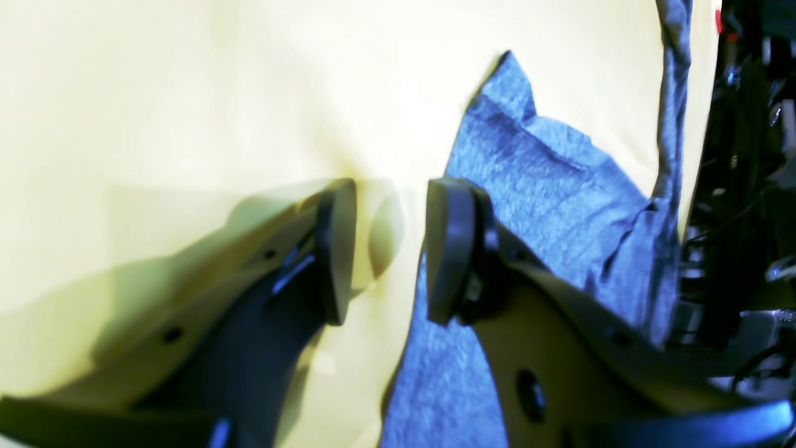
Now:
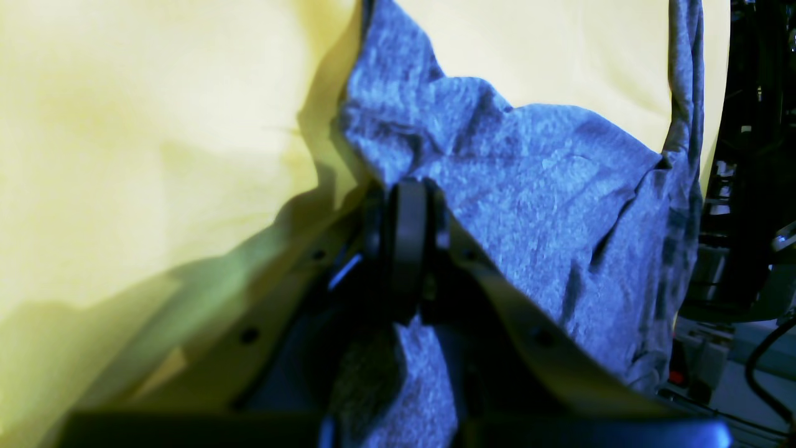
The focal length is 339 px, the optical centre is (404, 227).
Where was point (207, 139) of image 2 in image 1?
[433, 119]
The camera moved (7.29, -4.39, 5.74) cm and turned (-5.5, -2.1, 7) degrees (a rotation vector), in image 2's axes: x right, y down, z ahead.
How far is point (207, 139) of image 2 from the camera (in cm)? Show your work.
Same point in image 1: (433, 119)
Lens distortion: small
With the camera's turn undone = (433, 119) rotated by (5.5, 2.1, -7) degrees = (431, 78)
Parallax in x = 431 − 207 = 224 px
Pixels from centre = 431 − 404 = 27 px
Depth = (focal length × move right − pixels from centre × move ahead) / parallax = (339 × 7.29 − 27 × 5.74) / 224 = (2471.31 − 154.98) / 224 = 2316.33 / 224 = 10.3 cm
